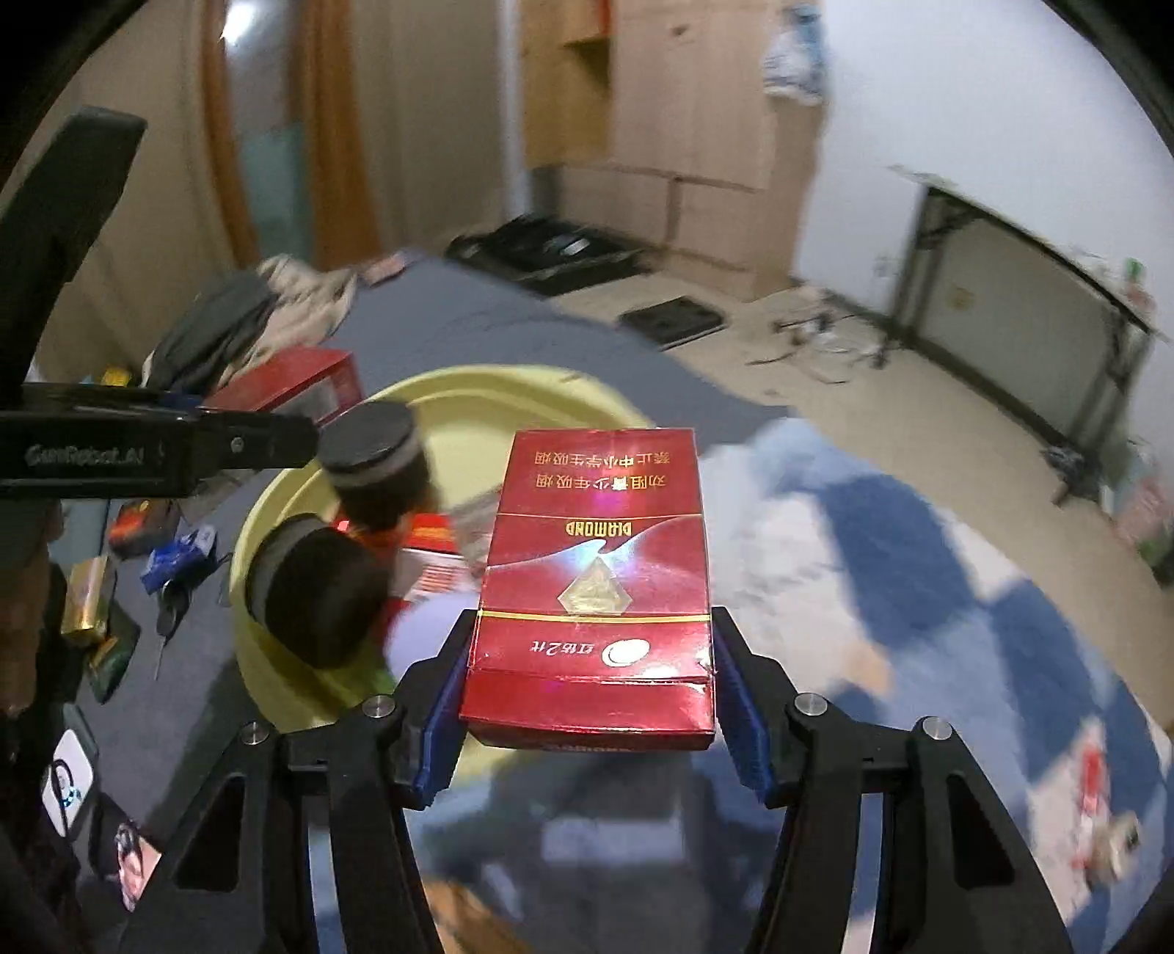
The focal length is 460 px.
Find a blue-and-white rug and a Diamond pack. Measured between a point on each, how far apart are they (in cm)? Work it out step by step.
Blue-and-white rug: at (954, 588), depth ≈ 21.3 cm
Diamond pack: at (595, 588), depth ≈ 10.4 cm
Offset in the image plane ≈ 22.4 cm
Depth offset = 21.3 - 10.4 = 10.9 cm
Distance = √(offset in the image plane² + depth offset²) = √(22.4² + 10.9²) = 24.9 cm
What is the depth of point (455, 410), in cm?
33.7
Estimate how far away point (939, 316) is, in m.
1.186
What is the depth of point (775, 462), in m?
0.287
